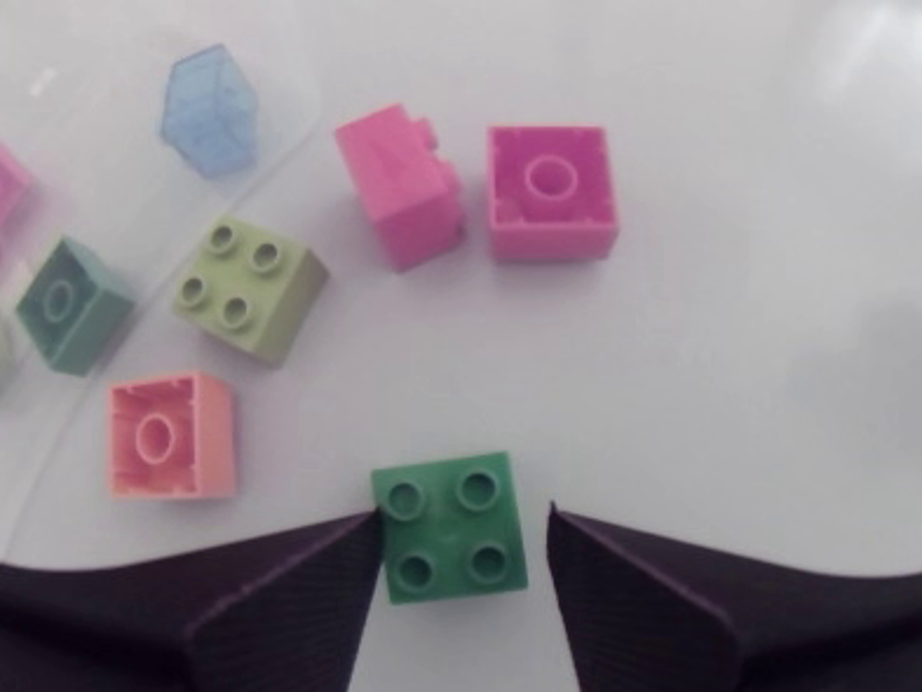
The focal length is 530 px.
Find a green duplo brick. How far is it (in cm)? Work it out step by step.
Location: (453, 528)
Endpoints: (440, 460), (458, 597)
Span in pixels = √((458 − 440)² + (597 − 460)²) = 138 px
True span ≈ 3.1 cm
Depth = focal length × true span / span in pixels = 530 × 3.1 / 138 = 11.9 cm
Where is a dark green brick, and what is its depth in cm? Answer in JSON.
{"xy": [76, 306], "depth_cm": 12.9}
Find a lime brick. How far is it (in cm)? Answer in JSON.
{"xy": [254, 287], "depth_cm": 12.8}
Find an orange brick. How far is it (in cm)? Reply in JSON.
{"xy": [170, 439], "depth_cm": 12.7}
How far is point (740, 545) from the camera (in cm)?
12.5
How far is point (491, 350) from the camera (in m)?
0.14
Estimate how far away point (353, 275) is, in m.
0.15
